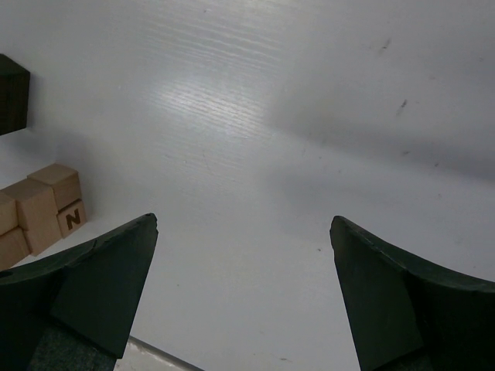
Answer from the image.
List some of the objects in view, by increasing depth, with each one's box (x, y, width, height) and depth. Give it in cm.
1. wooden block: [0, 192, 18, 44], 23.9 cm
2. wooden block: [0, 54, 30, 81], 24.3 cm
3. wooden block: [0, 227, 29, 44], 25.1 cm
4. wooden block: [2, 179, 56, 51], 25.3 cm
5. wooden block: [24, 216, 38, 40], 26.8 cm
6. wooden block: [28, 164, 54, 46], 27.8 cm
7. wooden block: [57, 200, 30, 38], 30.0 cm

